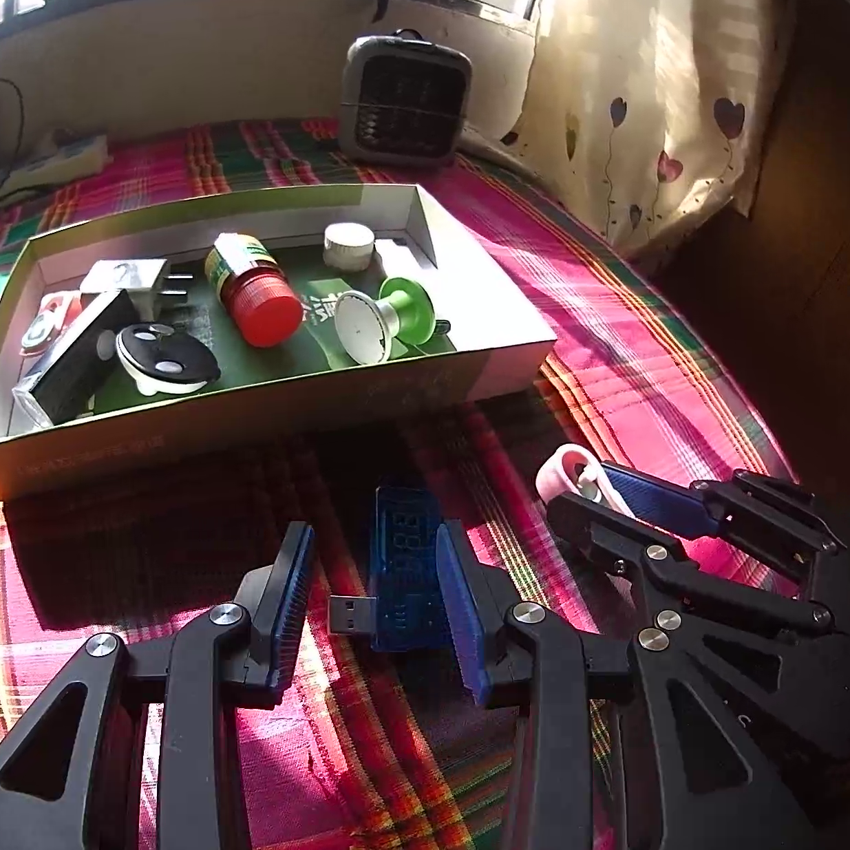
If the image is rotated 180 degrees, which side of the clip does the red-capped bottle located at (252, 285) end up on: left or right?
Right
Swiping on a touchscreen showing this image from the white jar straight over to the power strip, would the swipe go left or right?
Left
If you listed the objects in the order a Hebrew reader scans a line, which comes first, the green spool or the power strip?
The green spool
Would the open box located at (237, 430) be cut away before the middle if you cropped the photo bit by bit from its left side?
Yes
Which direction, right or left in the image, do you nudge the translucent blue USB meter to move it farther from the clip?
Left
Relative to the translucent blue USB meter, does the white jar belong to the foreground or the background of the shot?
The background
